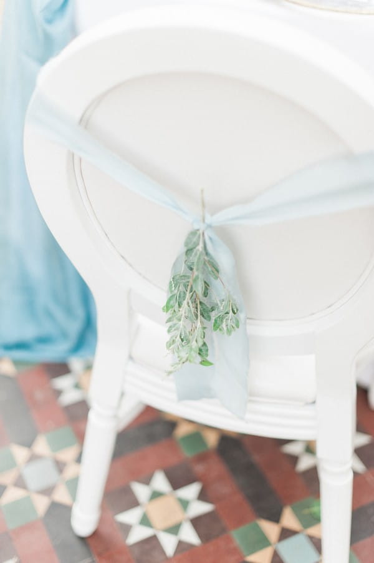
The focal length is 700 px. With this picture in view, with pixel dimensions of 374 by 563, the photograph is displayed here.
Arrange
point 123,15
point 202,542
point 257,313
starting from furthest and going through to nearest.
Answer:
point 202,542, point 257,313, point 123,15

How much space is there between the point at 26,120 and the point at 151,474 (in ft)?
3.02

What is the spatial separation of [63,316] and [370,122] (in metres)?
1.21

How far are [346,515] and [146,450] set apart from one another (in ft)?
1.80

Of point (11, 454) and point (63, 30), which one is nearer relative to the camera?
point (63, 30)

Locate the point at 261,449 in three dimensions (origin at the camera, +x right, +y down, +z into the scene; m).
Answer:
(0.16, 0.37, 1.54)

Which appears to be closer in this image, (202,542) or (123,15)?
(123,15)

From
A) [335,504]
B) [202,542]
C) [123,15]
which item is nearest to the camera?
[123,15]

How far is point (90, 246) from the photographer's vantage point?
91 centimetres

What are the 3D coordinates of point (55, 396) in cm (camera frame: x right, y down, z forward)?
(-31, 27, 166)

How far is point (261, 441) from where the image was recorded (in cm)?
155

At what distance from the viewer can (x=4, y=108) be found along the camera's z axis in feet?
4.71

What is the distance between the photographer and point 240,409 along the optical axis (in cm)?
98

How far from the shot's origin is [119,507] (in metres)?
1.41

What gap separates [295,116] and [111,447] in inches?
28.4

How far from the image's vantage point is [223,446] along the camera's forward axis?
1540 millimetres

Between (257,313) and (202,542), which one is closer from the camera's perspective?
(257,313)

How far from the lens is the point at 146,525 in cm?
138

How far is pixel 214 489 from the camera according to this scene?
4.76 feet

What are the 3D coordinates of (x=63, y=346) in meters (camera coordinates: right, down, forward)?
(-0.31, 0.16, 1.73)

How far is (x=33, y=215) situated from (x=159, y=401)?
0.67 m

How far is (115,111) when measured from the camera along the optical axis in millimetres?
736

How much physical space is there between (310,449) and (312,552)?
0.82 feet
